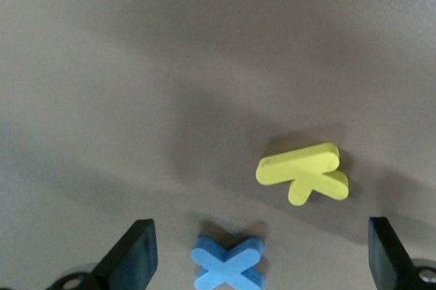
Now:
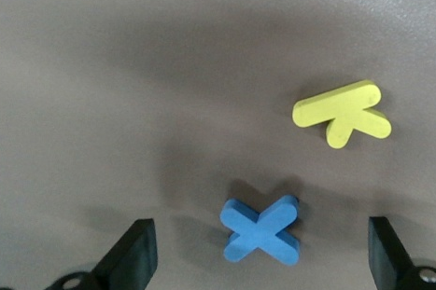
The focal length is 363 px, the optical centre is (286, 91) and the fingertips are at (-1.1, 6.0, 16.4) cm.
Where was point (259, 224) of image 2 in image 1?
[226, 263]
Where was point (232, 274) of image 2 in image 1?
out of view
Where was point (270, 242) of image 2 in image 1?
[235, 279]
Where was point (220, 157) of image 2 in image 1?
[194, 199]
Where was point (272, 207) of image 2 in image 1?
[238, 249]
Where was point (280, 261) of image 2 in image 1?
out of view
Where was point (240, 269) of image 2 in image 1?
out of view
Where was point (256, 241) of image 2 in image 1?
[223, 277]
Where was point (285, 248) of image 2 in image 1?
[249, 284]
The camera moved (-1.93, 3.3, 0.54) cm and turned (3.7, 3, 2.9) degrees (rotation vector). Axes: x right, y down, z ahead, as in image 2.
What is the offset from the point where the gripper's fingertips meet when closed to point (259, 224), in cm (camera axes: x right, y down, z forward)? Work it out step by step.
Match in image 1: (226, 263)
Lens distortion: small
Without the rotation = (226, 263) rotated by (-3.7, -3, -2.9) degrees = (214, 298)
Shift in y = 298 - 224 = 74 px
Pixels from centre = 298 - 91 = 207 px
Depth = (focal length × move down - pixels from centre × move ahead) / shift = (363 × 3.3 - 207 × 0.54) / 74 = (1197.9 - 111.78) / 74 = 1086.12 / 74 = 14.7 cm
Right of the camera = (x - centre x) × depth / focal length = (259 - 286) × 14.7 / 363 = -1.1 cm
Down from the camera = (y - centre y) × depth / focal length = (224 - 91) × 14.7 / 363 = 5.4 cm
Offset = (right, down, depth) - fingertips = (-1.1, 5.4, 14.7) - (-1.1, 6.0, 16.4) = (0.0, -0.6, -1.7) cm
Would the fingertips close on that exact spot? yes
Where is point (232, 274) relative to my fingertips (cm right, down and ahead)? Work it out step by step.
Match in image 1: out of view, so can't triangulate
Depth by eye ≈ 15.9 cm
Right of the camera = (x - centre x) × depth / focal length = (232 - 286) × 15.9 / 363 = -2.4 cm
Down from the camera = (y - centre y) × depth / focal length = (274 - 91) × 15.9 / 363 = 8.0 cm
Offset = (right, down, depth) - fingertips = (-2.4, 8.0, 15.9) - (-1.1, 6.0, 16.4) = (-1.3, 2.0, -0.5) cm
Would the fingertips close on that exact spot? no
